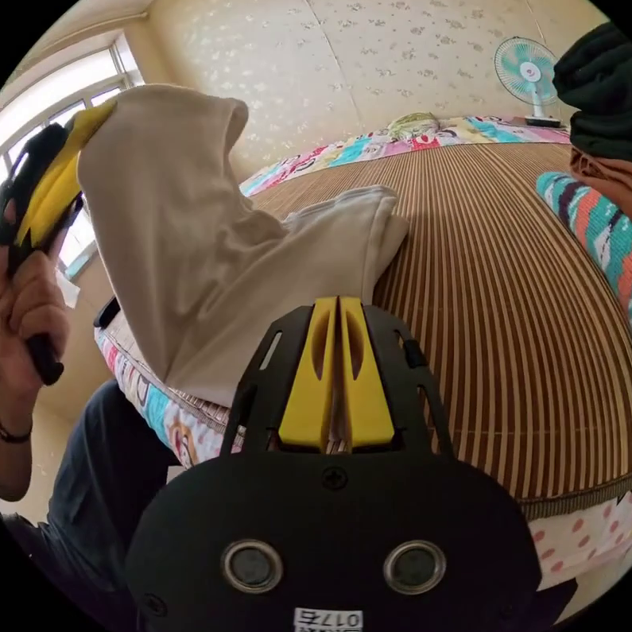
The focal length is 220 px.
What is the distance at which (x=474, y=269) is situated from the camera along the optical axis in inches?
6.42

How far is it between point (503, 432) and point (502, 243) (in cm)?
18.0

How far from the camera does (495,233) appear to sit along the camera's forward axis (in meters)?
0.178

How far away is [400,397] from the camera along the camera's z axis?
0.068 meters

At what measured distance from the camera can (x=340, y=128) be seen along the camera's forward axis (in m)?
1.040

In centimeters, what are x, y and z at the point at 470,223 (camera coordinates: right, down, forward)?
(17.6, -10.6, 20.4)

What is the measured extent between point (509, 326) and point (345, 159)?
32.45 inches

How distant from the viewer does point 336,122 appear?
1018mm

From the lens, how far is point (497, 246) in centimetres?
16.7

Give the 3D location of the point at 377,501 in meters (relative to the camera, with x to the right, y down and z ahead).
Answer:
(0.013, 0.043, 0.040)

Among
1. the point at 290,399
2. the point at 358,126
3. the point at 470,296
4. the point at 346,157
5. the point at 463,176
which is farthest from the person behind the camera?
the point at 358,126

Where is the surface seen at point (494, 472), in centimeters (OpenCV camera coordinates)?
(9.1, 8.3, 7.5)

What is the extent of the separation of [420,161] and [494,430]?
1.813ft

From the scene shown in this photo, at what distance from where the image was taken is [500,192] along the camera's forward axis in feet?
0.728

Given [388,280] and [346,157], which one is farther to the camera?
[346,157]

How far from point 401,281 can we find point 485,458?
0.499 feet

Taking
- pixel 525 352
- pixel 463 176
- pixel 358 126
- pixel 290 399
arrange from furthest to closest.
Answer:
pixel 358 126 > pixel 463 176 > pixel 525 352 > pixel 290 399

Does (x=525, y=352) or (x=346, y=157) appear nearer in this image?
(x=525, y=352)

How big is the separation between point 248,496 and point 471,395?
12.5cm

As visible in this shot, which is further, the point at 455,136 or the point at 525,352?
the point at 455,136

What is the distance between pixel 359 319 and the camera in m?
0.102

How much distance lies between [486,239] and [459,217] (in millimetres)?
59

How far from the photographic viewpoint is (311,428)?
0.063 metres
